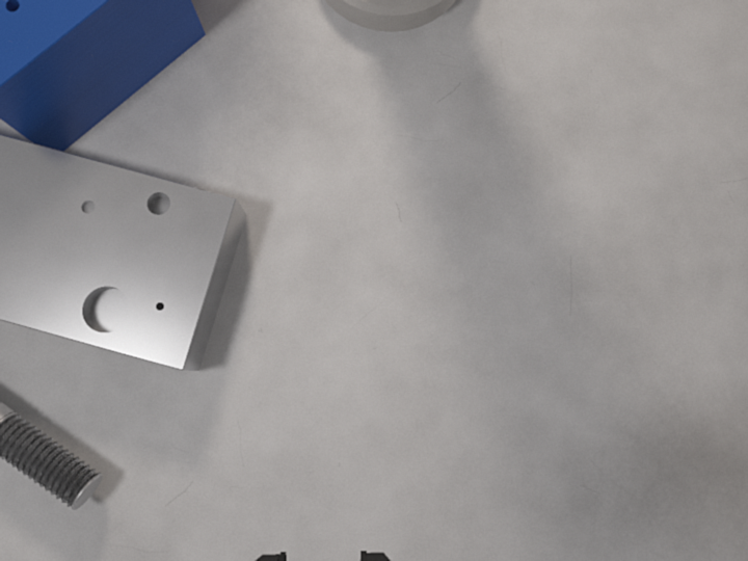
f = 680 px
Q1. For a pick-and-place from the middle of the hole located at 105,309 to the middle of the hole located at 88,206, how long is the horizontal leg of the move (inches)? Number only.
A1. 2

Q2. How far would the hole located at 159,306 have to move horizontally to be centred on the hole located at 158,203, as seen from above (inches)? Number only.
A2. 2

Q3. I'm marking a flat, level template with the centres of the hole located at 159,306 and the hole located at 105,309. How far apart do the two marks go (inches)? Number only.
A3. 1

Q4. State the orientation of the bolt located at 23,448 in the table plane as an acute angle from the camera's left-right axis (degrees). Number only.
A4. 34

